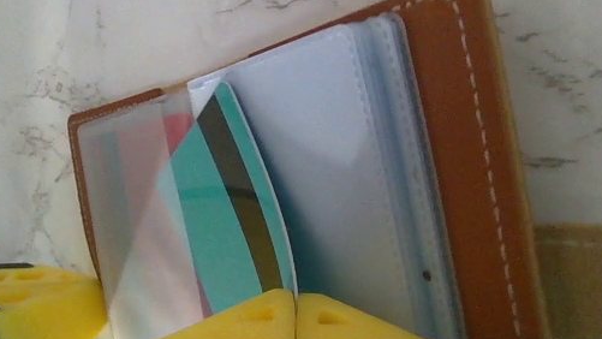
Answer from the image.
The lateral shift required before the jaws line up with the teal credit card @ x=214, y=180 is 0.020 m left.
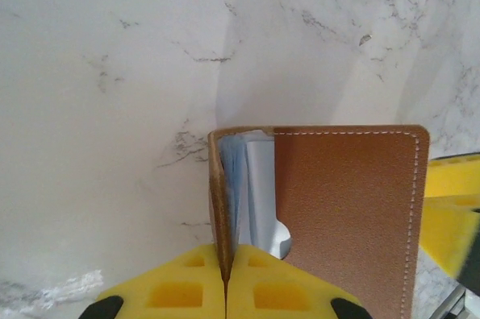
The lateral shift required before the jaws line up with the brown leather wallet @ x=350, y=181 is 0.050 m right.
